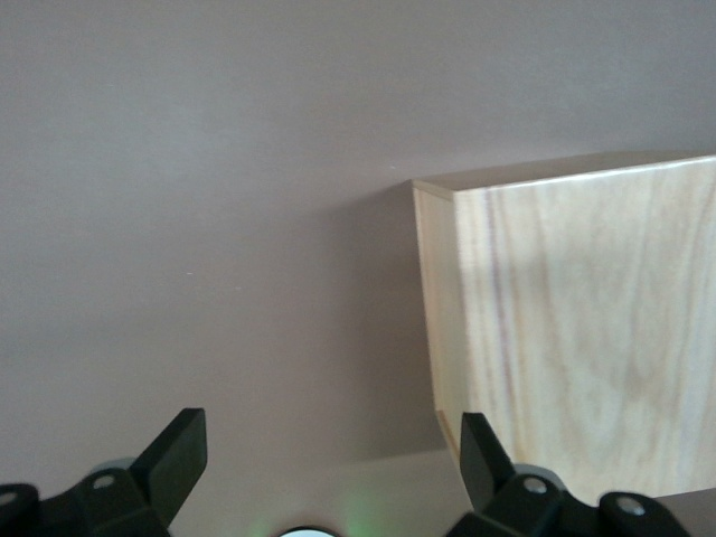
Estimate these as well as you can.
How far away along the pointing direction is the block at (567, 269) from the gripper fingertips? [mm] Use a full sentence.
In the pointing direction, the distance still to close between the jaws and the block at (567, 269) is 219 millimetres.

Please say if the block at (567, 269) is on the left or right of the tool. Use a full sentence.
To center on the block at (567, 269), the arm must translate right.

